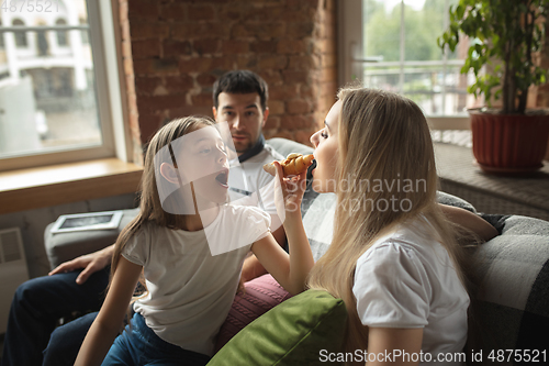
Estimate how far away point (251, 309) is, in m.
1.097
